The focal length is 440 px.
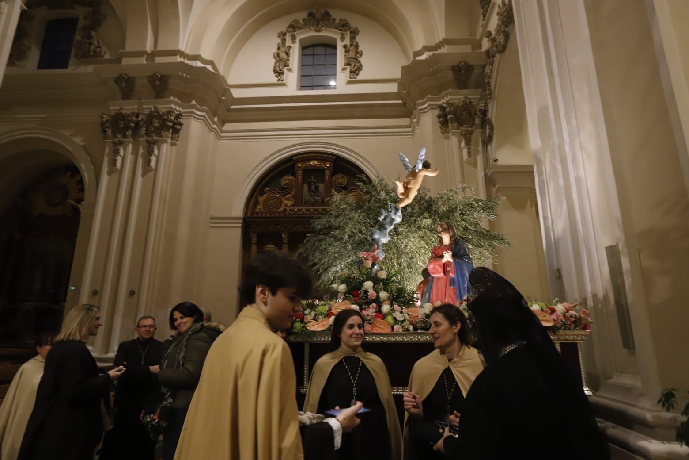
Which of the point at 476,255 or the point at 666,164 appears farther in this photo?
the point at 476,255

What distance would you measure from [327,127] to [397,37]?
2948 mm

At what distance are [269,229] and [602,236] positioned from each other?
749 cm

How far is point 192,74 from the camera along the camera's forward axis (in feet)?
29.8

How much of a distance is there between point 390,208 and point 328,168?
4.58 m

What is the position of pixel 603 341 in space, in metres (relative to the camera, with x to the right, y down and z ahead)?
(1.80, 0.78, 3.06)

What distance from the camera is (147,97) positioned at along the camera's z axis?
928cm

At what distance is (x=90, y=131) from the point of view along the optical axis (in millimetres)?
9570

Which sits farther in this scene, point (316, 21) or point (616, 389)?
point (316, 21)

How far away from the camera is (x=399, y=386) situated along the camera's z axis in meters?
3.62

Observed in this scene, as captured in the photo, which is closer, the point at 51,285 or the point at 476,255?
the point at 476,255

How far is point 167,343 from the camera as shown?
429 cm

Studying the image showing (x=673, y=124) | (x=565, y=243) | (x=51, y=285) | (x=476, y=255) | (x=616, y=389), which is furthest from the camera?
(x=51, y=285)

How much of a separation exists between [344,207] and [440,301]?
2.28 m

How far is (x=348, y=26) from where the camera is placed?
1100 cm

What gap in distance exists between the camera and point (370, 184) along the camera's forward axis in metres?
8.56

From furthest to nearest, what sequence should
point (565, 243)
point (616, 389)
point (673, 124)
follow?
point (565, 243) → point (616, 389) → point (673, 124)

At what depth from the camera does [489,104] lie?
8.54m

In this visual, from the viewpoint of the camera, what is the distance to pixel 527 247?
789cm

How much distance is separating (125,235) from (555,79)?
305 inches

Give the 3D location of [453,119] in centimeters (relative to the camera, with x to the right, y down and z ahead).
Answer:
(215, -217, 866)

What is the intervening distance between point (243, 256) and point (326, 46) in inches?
227

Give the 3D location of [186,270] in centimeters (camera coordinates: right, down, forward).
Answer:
(-309, 79, 859)
